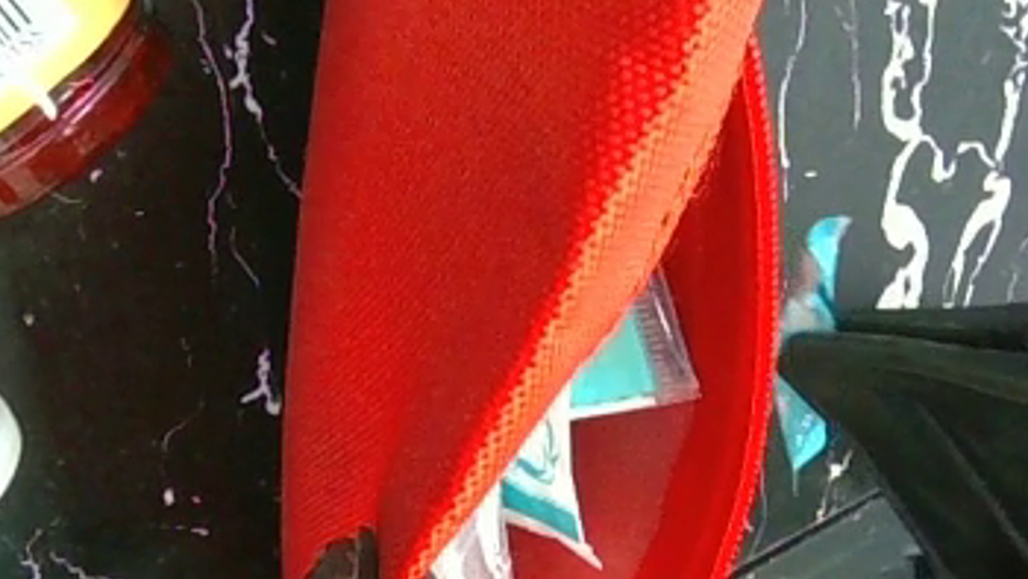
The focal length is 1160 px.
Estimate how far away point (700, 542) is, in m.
0.173
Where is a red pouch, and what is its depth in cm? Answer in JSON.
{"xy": [541, 107], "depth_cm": 11.2}
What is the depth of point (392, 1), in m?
0.144
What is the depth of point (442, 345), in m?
0.121
